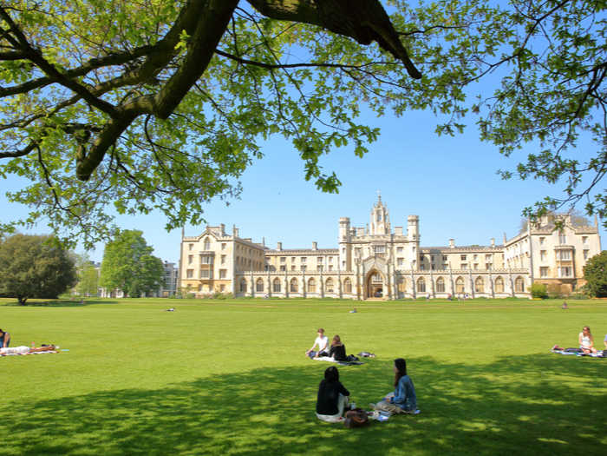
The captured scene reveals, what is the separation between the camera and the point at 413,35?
727cm

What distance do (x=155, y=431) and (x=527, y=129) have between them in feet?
28.7

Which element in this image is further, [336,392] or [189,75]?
[336,392]

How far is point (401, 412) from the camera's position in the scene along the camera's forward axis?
282 inches

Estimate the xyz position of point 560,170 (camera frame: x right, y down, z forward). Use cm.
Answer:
(493, -110, 764)

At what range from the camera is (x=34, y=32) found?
26.8 feet

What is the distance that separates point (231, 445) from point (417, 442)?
2744 mm

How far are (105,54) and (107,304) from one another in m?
50.4

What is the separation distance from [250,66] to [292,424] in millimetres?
6579

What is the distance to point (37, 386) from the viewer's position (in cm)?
905

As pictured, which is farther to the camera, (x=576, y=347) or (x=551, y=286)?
(x=551, y=286)

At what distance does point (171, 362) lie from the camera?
39.1 feet

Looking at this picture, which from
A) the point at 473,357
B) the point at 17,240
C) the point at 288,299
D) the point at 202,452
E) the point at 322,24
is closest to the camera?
the point at 322,24

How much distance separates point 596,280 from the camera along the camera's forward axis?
194 feet

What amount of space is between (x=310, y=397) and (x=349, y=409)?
1.45 meters

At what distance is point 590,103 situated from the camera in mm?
7484

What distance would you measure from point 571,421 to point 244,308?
128 ft

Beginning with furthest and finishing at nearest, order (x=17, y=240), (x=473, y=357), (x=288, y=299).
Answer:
(x=288, y=299), (x=17, y=240), (x=473, y=357)

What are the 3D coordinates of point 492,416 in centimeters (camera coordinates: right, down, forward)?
(330, 329, 696)

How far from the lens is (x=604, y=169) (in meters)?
7.20

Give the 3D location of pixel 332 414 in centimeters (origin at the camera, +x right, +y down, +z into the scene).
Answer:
(50, 320, 684)

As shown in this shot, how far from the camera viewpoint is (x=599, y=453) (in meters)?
5.37

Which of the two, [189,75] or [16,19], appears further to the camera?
[16,19]
